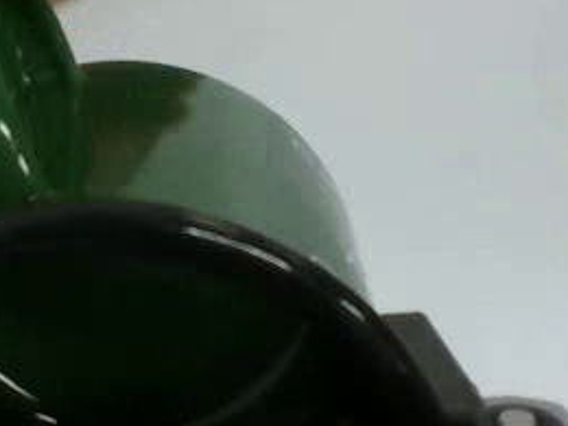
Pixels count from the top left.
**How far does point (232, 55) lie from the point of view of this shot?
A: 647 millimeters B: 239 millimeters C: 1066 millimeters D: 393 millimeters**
D

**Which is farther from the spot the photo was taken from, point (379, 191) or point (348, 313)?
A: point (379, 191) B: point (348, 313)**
A

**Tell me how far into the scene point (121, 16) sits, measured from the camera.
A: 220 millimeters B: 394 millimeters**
B

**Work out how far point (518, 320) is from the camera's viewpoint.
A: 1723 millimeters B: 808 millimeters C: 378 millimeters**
C

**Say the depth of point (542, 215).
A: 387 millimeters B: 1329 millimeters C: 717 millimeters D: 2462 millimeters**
A

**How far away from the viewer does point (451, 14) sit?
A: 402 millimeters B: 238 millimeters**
A

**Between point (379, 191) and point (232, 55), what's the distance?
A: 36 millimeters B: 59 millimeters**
B

